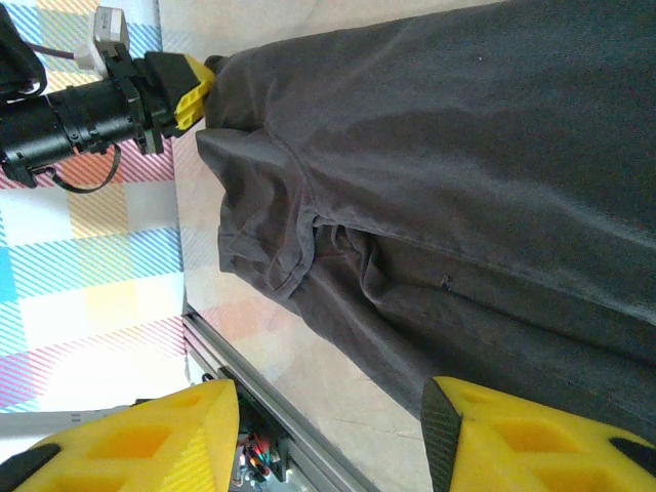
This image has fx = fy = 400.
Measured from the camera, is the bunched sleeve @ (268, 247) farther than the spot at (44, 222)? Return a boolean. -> False
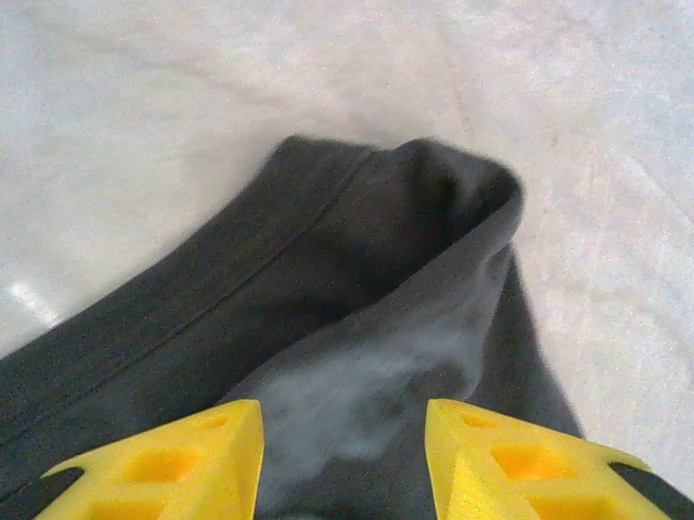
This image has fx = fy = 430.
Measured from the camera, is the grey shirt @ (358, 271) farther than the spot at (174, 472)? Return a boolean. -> True
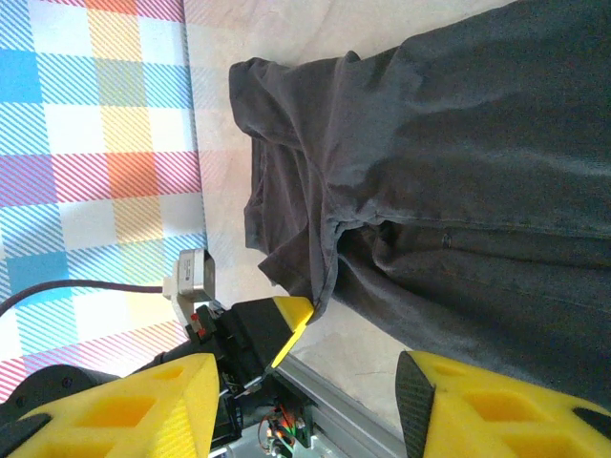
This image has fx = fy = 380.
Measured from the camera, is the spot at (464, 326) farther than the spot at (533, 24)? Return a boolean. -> True
